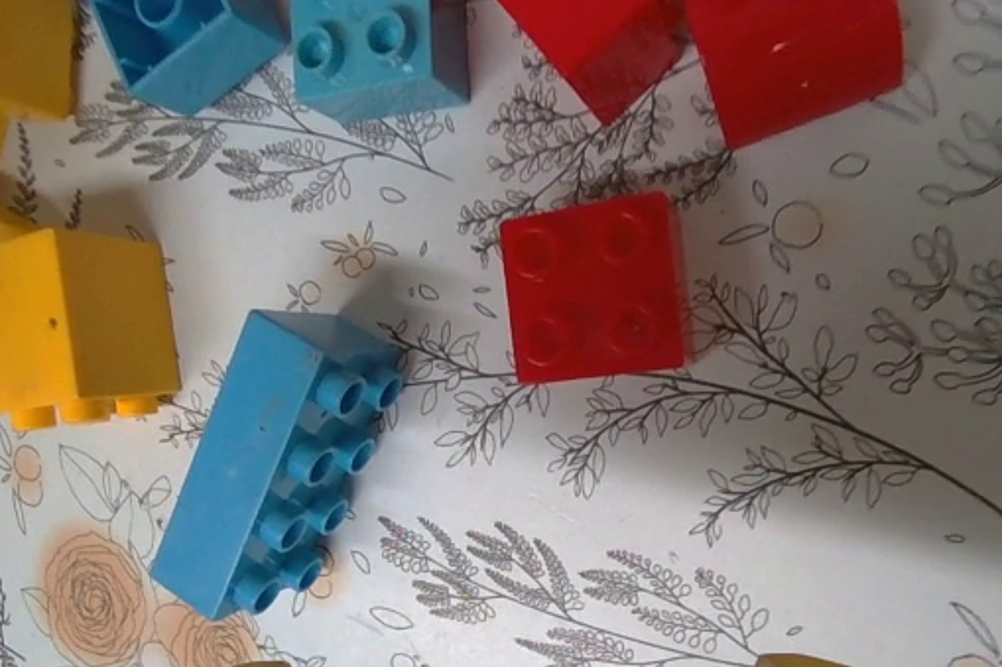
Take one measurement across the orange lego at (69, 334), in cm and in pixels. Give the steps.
Real size ≈ 4.2 cm
Edge pixels: (55, 230), (82, 421)
Apparent size = √((82 − 55)² + (421 − 230)²) = 193 px
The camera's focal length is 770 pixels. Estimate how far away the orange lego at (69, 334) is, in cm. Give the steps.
Distance from the camera = focal length × real size / apparent size = 770 × 4.2 / 193 = 16.8 cm
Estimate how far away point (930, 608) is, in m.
0.142
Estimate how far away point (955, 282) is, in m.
0.137
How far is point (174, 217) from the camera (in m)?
0.193
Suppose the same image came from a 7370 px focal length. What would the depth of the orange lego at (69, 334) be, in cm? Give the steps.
Distance from the camera = focal length × real size / apparent size = 7370 × 4.2 / 193 = 160.4 cm
